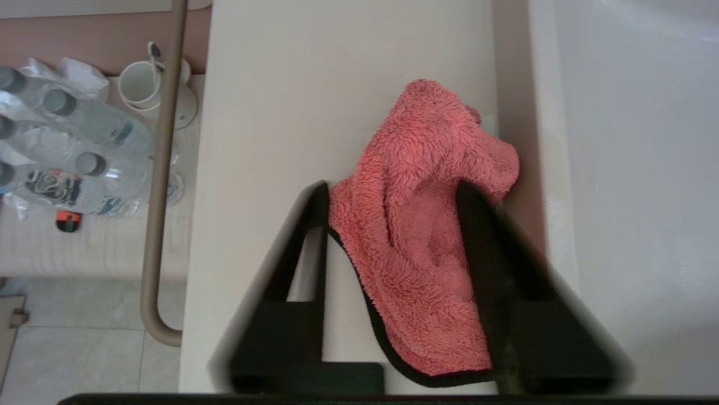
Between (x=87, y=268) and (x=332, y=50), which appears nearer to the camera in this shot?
(x=332, y=50)

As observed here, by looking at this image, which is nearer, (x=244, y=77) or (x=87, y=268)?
(x=244, y=77)

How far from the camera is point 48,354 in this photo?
1.132 m

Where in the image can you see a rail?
[159, 168]

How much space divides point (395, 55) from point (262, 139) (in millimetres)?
112

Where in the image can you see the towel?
(416, 253)

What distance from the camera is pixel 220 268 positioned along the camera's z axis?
0.255m

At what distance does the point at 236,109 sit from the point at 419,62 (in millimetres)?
135

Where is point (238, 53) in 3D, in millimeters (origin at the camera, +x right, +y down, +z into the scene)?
(-89, -114, 268)

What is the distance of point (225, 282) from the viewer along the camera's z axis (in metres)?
0.253

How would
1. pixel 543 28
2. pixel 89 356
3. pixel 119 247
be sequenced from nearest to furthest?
pixel 543 28 < pixel 119 247 < pixel 89 356

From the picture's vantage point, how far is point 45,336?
1138mm

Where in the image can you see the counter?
(281, 113)

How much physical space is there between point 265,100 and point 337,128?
0.057 meters

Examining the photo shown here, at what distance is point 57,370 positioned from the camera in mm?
1123

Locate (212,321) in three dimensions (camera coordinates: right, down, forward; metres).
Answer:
(-0.101, 0.078, 0.251)

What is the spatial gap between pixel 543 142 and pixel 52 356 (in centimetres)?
149.7

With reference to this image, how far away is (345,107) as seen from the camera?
0.258 m

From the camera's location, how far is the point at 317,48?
0.867 ft

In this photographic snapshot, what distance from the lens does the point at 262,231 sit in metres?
0.256
